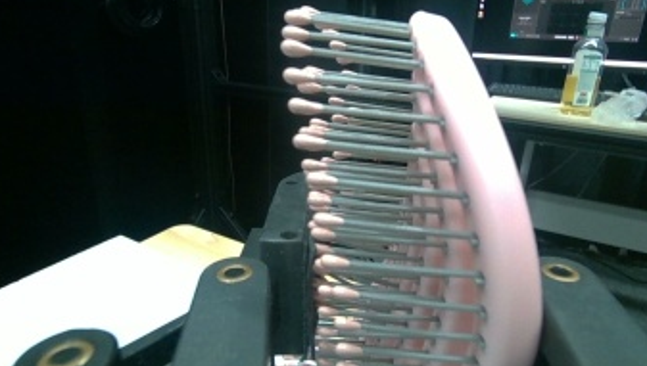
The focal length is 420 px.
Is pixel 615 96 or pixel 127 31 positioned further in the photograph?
pixel 127 31

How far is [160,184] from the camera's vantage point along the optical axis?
1.389 meters

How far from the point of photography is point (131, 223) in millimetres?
1346

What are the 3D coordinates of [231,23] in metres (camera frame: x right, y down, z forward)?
(-0.292, -0.508, 1.332)

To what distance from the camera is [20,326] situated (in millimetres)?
401

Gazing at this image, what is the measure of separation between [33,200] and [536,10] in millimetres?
1551

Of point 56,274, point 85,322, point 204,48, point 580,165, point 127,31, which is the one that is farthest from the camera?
point 580,165

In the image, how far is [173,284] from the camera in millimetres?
469

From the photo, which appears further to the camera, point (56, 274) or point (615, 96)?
point (615, 96)

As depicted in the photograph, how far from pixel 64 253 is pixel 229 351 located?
1.370m

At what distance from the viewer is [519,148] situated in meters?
1.414

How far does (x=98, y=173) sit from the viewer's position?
1.230 m

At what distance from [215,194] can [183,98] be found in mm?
340

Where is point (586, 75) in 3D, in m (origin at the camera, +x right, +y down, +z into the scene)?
(0.652, -0.266, 1.000)

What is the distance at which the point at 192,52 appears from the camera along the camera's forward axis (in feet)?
4.292

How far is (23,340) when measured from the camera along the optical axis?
38.4 cm

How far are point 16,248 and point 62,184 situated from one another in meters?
0.191

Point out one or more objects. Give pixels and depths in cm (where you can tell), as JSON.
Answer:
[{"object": "bottle", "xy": [584, 64], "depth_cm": 99.5}, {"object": "brush", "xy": [469, 198]}]
